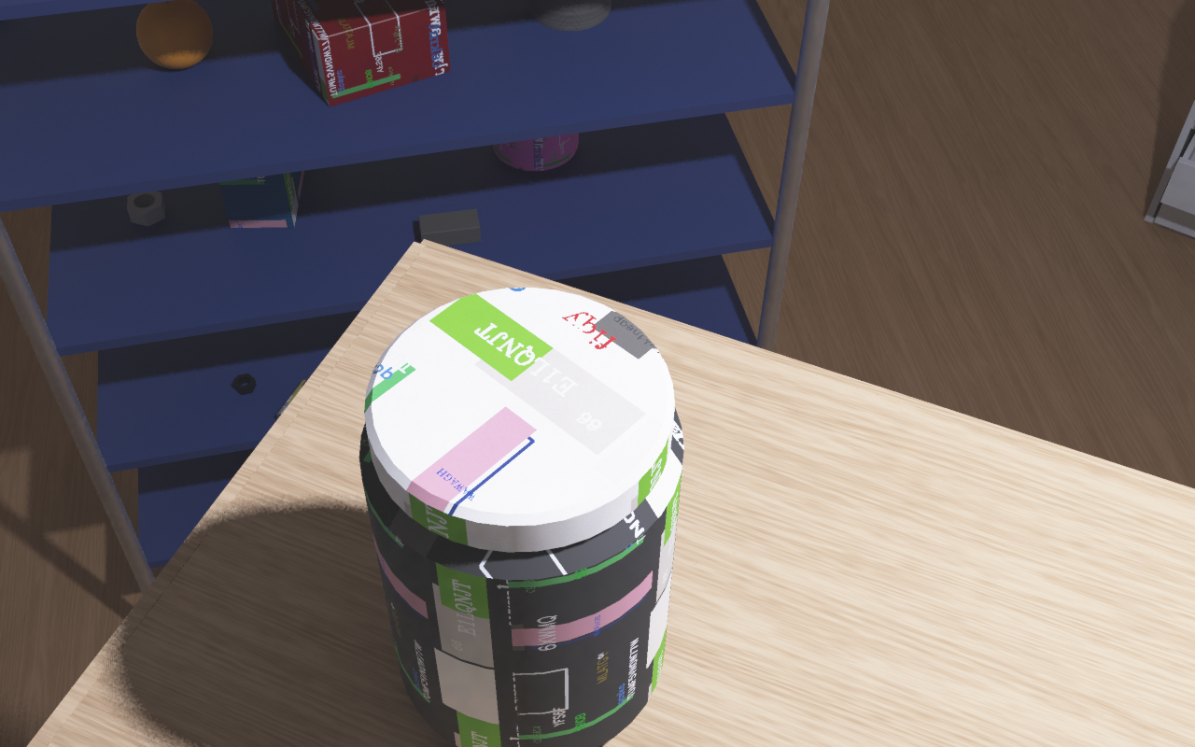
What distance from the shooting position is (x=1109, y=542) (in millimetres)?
469

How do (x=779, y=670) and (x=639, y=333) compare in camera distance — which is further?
(x=779, y=670)

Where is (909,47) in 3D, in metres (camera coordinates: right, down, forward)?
(0.549, -0.574, 2.412)

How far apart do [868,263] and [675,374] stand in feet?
5.22

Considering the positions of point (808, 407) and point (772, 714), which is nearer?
point (772, 714)

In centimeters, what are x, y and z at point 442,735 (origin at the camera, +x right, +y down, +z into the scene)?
(-4.7, 10.9, 41.3)

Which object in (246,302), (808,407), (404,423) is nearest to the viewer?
(404,423)

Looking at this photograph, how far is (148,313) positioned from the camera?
1.25m

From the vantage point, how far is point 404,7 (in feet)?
3.76

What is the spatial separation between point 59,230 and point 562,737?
3.534ft

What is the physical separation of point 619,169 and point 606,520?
42.58 inches

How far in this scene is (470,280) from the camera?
54.8 cm

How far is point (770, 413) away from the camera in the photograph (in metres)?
0.51

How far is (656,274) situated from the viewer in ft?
5.02

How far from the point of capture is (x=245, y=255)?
129.7cm

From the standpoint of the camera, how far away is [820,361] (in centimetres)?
192.5

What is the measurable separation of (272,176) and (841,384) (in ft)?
2.87
